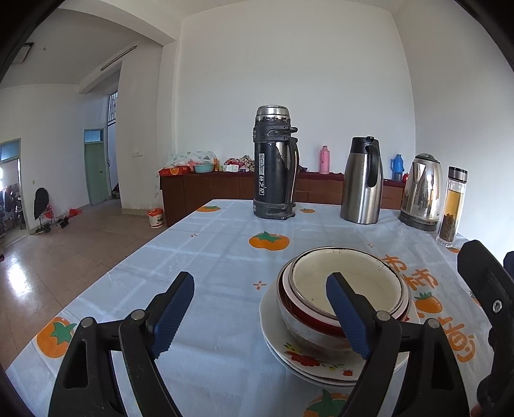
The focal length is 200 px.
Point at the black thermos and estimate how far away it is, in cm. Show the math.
Pixel: (274, 166)
Endpoints: (254, 162), (299, 162)
Apparent size = 299 - 254 = 45 px
Real size ≈ 12.6 cm
Depth = focal length · real size / apparent size = 200 · 12.6 / 45 = 56.0 cm
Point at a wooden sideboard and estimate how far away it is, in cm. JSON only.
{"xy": [205, 189], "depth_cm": 244.0}
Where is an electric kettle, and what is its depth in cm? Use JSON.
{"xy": [420, 192], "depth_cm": 48.0}
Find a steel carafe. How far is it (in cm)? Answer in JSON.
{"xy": [363, 181], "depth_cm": 49.9}
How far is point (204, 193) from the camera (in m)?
2.46
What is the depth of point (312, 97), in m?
2.16
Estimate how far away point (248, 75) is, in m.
2.21
